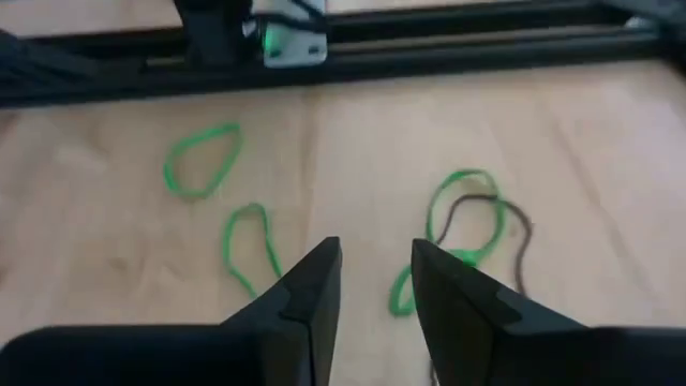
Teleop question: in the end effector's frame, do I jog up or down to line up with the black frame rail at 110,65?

Up.

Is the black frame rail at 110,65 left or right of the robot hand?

Left.

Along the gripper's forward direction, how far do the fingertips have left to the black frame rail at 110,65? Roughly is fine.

0.20m.

